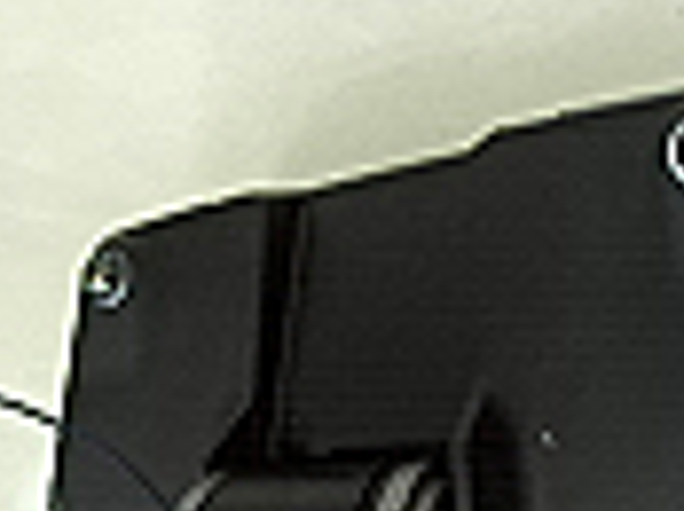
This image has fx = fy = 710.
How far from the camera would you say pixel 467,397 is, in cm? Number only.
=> 49.9
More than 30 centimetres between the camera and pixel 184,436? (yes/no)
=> yes
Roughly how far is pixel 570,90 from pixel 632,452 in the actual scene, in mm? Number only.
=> 493
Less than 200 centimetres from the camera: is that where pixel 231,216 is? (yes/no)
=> yes
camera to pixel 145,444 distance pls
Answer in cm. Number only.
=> 63.1
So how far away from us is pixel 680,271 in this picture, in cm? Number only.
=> 42.2
